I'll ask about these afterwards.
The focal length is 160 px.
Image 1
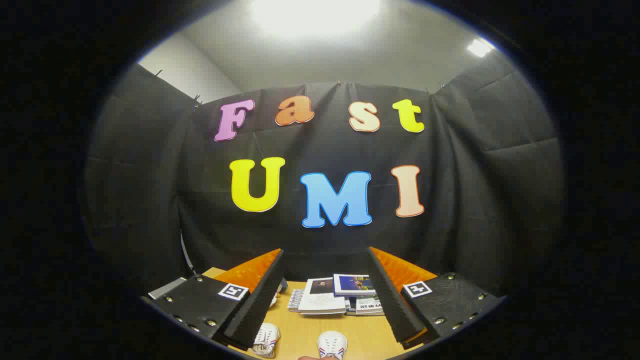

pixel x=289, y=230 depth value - 31.2in
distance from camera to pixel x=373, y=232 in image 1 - 30.4in
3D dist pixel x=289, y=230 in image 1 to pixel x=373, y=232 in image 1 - 16.7in
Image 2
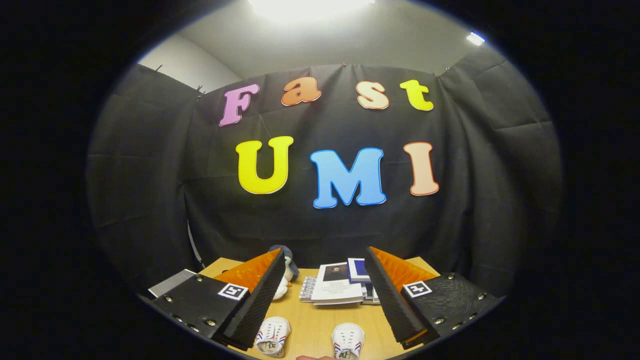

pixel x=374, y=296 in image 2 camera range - 16.1in
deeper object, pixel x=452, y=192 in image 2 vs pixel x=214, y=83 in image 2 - pixel x=214, y=83 in image 2
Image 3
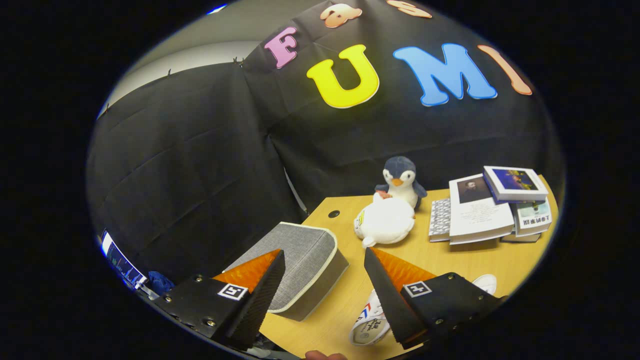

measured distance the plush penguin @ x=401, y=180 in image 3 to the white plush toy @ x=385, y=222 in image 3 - 6.0in
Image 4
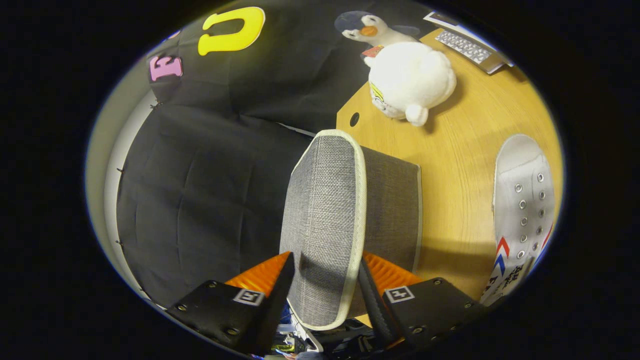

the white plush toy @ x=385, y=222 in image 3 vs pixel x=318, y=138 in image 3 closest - the white plush toy @ x=385, y=222 in image 3
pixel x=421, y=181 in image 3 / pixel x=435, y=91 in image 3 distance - 16.8in
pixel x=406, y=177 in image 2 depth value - 28.9in
